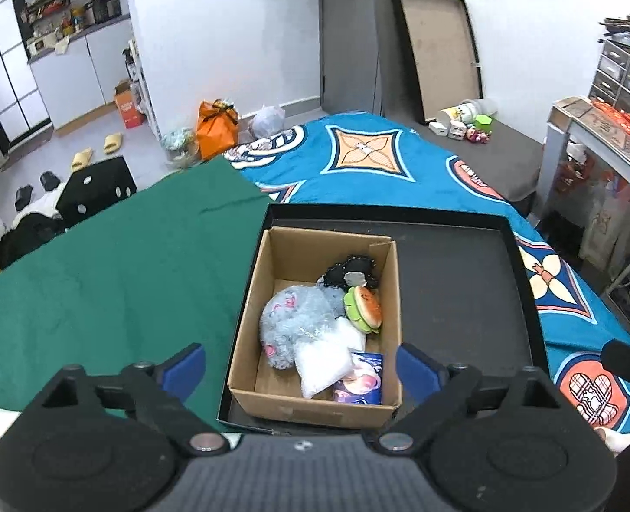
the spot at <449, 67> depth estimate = 0.83 m
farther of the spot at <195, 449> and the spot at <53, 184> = The spot at <53, 184>
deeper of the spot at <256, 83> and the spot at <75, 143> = The spot at <75, 143>
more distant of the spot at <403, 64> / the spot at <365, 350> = The spot at <403, 64>
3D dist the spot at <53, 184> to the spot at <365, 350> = 1.96 m
